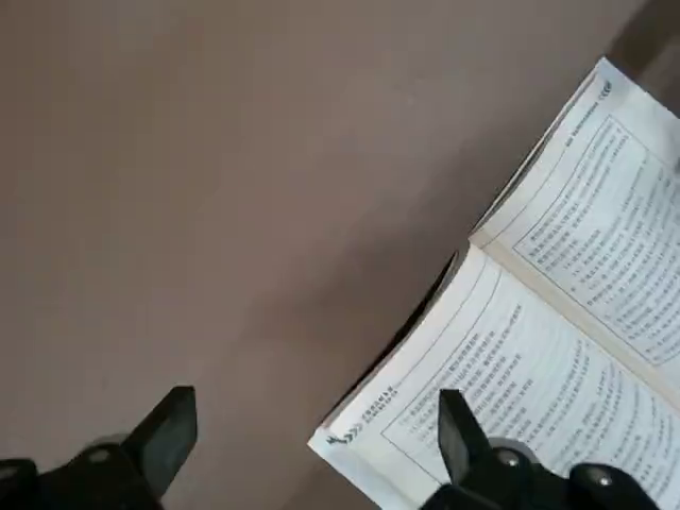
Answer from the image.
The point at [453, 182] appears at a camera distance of 27.4 centimetres.
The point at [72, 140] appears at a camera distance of 25.7 centimetres.
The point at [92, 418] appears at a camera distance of 24.4 centimetres.
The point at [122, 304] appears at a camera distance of 25.0 centimetres.
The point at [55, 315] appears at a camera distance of 24.7 centimetres.
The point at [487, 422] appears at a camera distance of 22.5 centimetres.
